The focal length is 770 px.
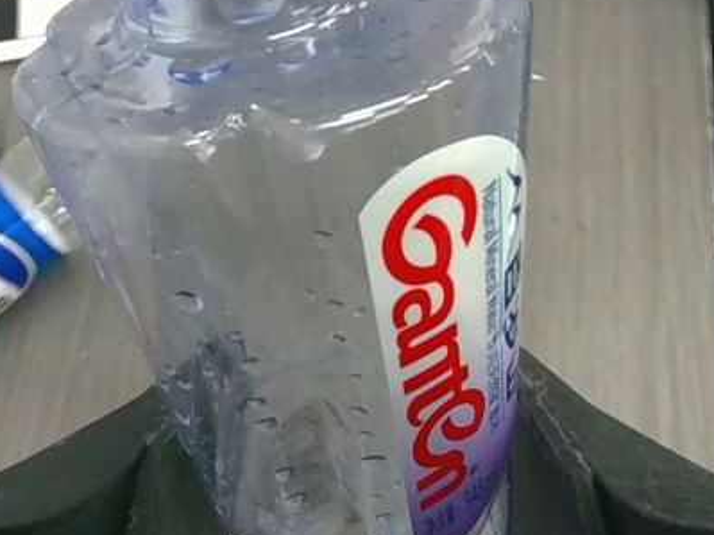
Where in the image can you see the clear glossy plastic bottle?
(297, 242)

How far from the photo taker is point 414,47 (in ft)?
0.223

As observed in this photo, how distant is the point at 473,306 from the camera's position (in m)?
0.082

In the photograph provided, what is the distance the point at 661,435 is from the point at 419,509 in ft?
0.948

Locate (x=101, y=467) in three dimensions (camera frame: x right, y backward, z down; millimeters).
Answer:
(-28, -84, 22)

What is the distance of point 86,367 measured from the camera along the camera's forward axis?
15.02 inches

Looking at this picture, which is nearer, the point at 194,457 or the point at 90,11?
the point at 90,11

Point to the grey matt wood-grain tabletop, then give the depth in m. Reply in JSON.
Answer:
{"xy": [629, 99], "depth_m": 0.420}

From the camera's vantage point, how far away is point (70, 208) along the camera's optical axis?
7.7 cm

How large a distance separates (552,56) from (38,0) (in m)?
0.307

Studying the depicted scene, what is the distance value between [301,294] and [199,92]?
0.021 metres

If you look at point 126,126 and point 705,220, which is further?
point 705,220

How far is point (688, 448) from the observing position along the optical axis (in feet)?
1.145

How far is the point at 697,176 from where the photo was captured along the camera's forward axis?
1.312ft

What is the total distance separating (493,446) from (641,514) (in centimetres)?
3.8

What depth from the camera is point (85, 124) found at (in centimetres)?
6.9

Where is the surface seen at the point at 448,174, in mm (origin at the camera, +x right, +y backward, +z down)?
(8, -70, -8)

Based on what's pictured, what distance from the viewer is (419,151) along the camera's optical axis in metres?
0.067

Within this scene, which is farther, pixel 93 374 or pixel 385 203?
pixel 93 374
